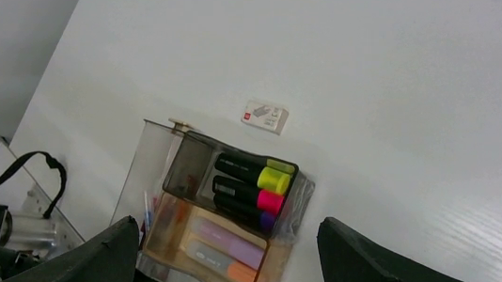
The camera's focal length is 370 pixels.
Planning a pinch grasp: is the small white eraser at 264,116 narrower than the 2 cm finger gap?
no
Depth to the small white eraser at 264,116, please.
It's 45.6 cm away.
